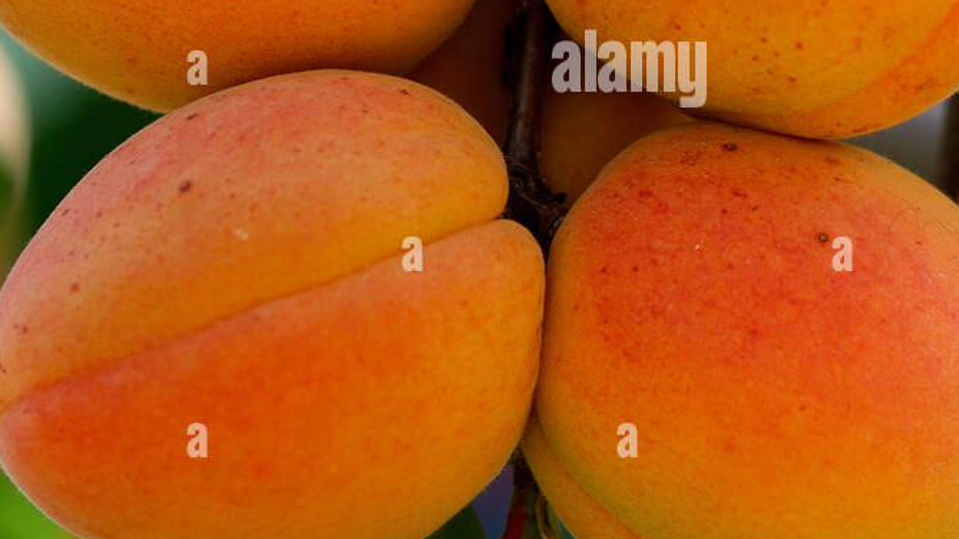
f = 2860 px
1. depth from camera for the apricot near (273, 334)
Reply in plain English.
8.3 in.
